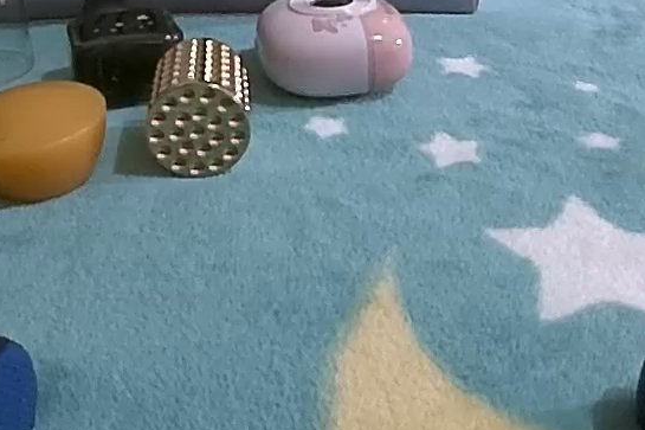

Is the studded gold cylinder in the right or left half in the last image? left
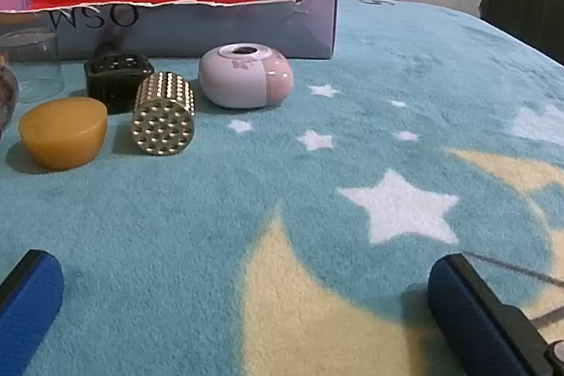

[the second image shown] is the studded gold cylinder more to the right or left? left
